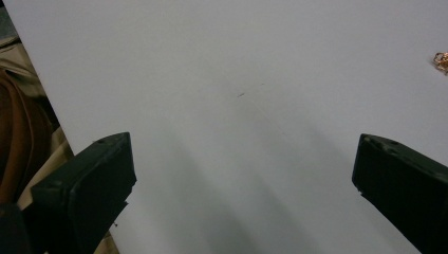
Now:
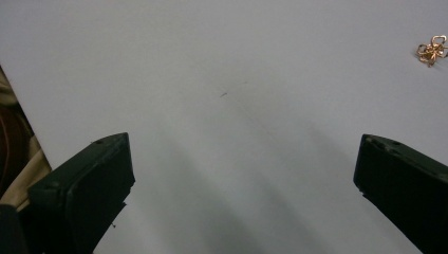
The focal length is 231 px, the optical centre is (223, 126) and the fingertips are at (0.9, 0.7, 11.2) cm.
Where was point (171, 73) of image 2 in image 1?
[191, 72]
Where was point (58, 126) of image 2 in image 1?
[82, 120]
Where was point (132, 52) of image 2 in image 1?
[154, 51]
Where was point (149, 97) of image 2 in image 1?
[169, 95]
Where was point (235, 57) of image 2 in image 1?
[252, 59]
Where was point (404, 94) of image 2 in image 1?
[419, 101]
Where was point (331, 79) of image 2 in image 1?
[346, 84]
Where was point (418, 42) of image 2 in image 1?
[435, 50]
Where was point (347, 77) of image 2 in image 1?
[362, 82]
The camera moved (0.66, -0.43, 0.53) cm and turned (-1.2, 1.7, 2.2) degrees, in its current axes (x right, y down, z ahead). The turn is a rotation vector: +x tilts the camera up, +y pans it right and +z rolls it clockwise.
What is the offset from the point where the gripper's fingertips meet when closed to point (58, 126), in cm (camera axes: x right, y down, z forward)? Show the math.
Same point in image 1: (82, 120)
Lens distortion: small
Without the rotation = (82, 120) rotated by (1.2, -1.7, -2.2) degrees = (72, 121)
Shift in x = 72 - 58 = 14 px
Pixels from centre = 72 - 223 = -151 px
Depth = (focal length * move right - pixels from centre * move ahead) / shift = (231 * 0.66 - (-151) * 0.53) / 14 = (152.46 - (-80.03)) / 14 = 232.49 / 14 = 16.6 cm
Right of the camera = (x - centre x) * depth / focal length = (58 - 223) * 16.6 / 231 = -11.9 cm
Down from the camera = (y - centre y) * depth / focal length = (126 - 126) * 16.6 / 231 = 0.0 cm
From the fingertips = (right, down, depth) - fingertips = (-11.9, 0.0, 16.6) - (0.9, 0.7, 11.2) = (-12.8, -0.7, 5.4) cm
Between the fingers? no
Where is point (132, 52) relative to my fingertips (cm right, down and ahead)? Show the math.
Same point in image 1: (154, 51)
Lens distortion: small
Without the rotation = (154, 51) rotated by (1.2, -1.7, -2.2) degrees = (143, 48)
Shift in x = 143 - 132 = 11 px
Pixels from centre = 143 - 223 = -80 px
Depth = (focal length * move right - pixels from centre * move ahead) / shift = (231 * 0.66 - (-80) * 0.53) / 11 = (152.46 - (-42.4)) / 11 = 194.86 / 11 = 17.7 cm
Right of the camera = (x - centre x) * depth / focal length = (132 - 223) * 17.7 / 231 = -7.0 cm
Down from the camera = (y - centre y) * depth / focal length = (52 - 126) * 17.7 / 231 = -5.7 cm
From the fingertips = (right, down, depth) - fingertips = (-7.0, -5.7, 17.7) - (0.9, 0.7, 11.2) = (-7.9, -6.4, 6.5) cm
Between the fingers? no
